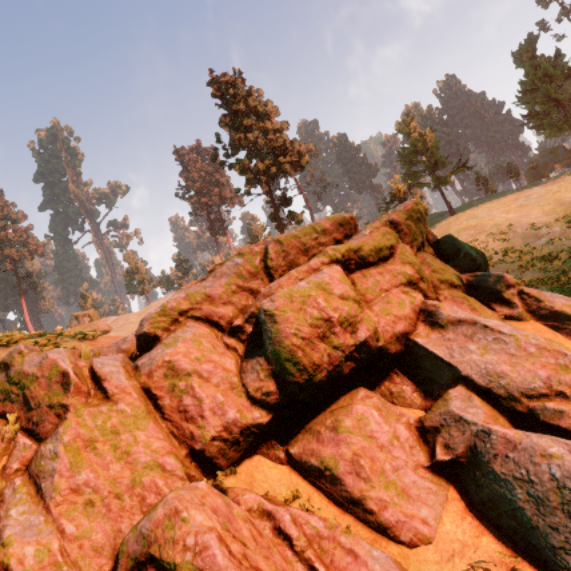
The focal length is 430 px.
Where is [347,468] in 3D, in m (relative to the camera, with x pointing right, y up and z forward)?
(0.85, -2.59, 6.35)

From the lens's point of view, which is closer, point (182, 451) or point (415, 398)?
point (182, 451)

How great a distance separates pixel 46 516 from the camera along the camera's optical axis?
5.34 meters

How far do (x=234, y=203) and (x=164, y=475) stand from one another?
220 ft

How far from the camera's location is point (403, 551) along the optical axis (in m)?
5.77

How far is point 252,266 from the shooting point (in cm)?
844

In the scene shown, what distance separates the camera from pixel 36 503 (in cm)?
547

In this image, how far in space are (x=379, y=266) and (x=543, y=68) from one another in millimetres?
53135

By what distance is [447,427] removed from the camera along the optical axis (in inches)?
270

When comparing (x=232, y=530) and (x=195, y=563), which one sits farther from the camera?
(x=232, y=530)

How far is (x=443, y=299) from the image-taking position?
948 centimetres

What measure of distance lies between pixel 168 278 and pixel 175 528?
73.0 m

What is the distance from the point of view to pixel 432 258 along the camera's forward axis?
404 inches

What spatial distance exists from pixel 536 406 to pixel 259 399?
13.3 feet

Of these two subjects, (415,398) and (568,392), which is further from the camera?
(415,398)

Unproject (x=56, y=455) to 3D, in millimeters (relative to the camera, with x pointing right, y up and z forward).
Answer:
(-3170, -2328, 5792)

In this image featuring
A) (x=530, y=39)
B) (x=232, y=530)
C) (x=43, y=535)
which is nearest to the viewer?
(x=232, y=530)

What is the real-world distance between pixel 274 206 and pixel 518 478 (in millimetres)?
35866

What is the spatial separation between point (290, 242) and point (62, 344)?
17.7 feet

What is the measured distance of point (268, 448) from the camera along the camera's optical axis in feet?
22.9

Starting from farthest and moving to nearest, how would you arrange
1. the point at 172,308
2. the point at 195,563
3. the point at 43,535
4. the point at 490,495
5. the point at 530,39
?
the point at 530,39 → the point at 172,308 → the point at 490,495 → the point at 43,535 → the point at 195,563

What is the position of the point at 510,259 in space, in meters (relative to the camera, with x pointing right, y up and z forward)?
(15.51, 1.95, 31.07)

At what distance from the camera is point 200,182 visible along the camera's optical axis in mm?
67090
